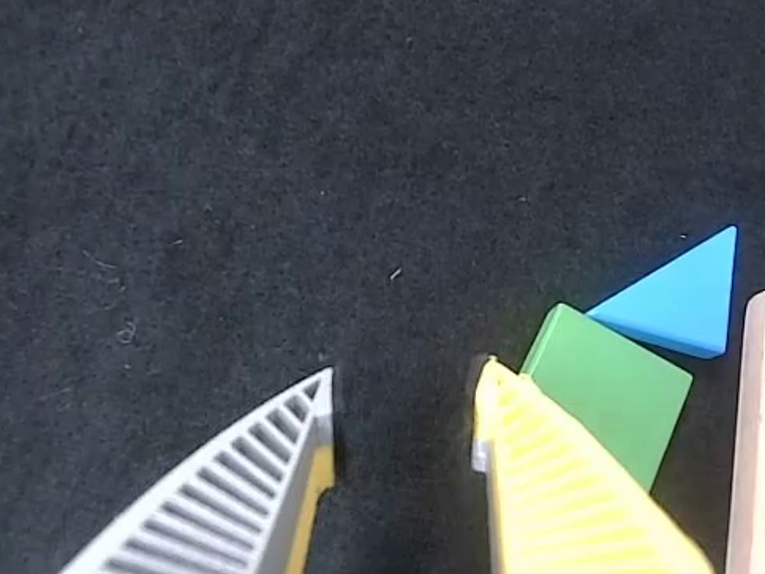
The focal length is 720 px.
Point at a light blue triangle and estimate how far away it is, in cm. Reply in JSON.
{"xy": [682, 301], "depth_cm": 17.3}
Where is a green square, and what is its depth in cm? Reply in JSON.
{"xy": [612, 388], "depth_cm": 15.9}
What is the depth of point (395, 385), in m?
0.16
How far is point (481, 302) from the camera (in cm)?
17.3
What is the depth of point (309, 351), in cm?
16.4
